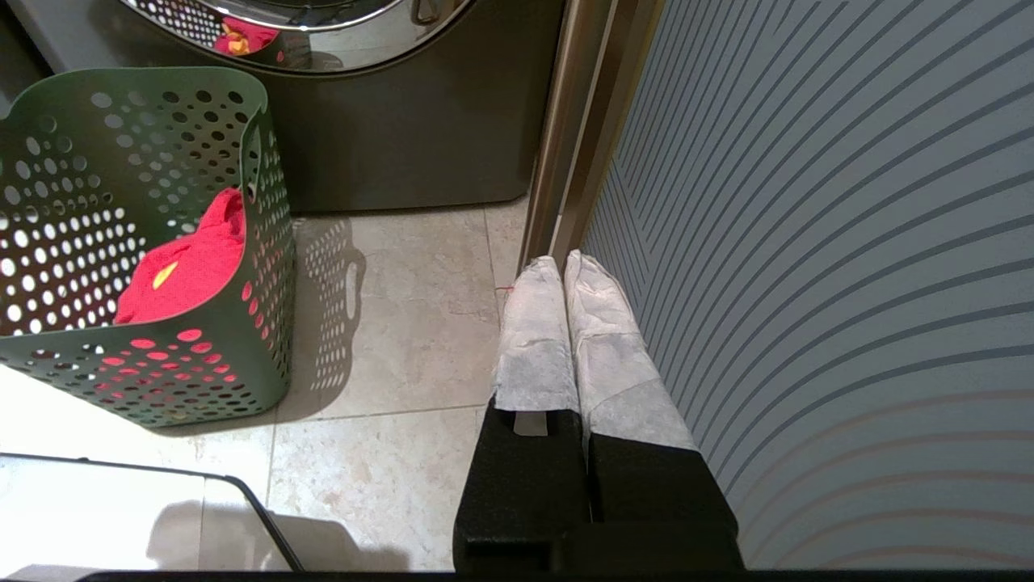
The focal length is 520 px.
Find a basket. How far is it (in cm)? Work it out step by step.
Position in the image: (121, 162)
Endpoints: (148, 68), (148, 428)
Size in pixels = 428 - 68 = 360 px
Real size ≈ 47.8 cm
Distance = focal length × real size / size in pixels = 520 × 47.8 / 360 = 69.0 cm
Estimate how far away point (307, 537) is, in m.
0.67
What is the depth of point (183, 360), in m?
0.56
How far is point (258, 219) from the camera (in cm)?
60.7
